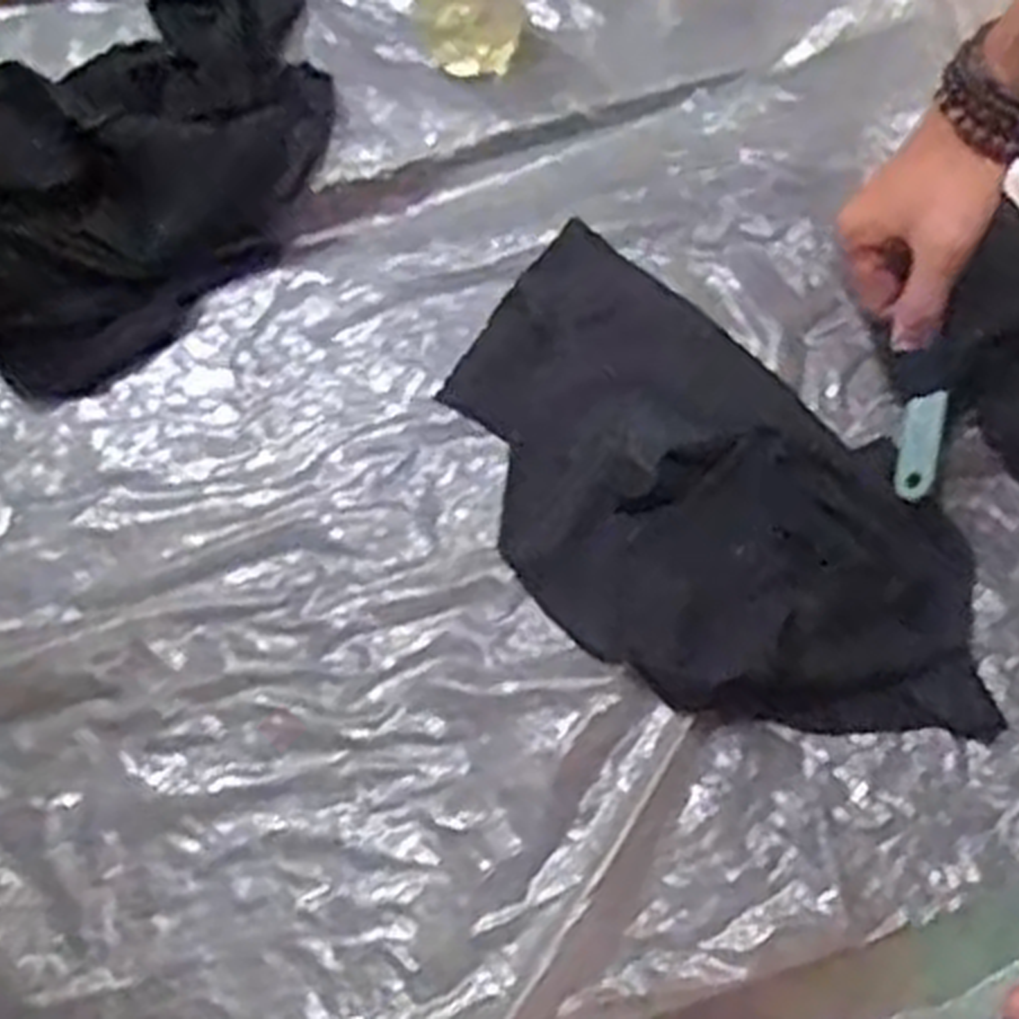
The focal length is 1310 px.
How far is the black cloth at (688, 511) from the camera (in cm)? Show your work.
Endpoints: (467, 351), (993, 739)
True size ≈ 32.7 cm
Size in the image = √((993 − 467)² + (739 − 351)²) = 654 px
Depth = focal length × true size ÷ size in the image = 1310 × 32.7 ÷ 654 = 65.5 cm
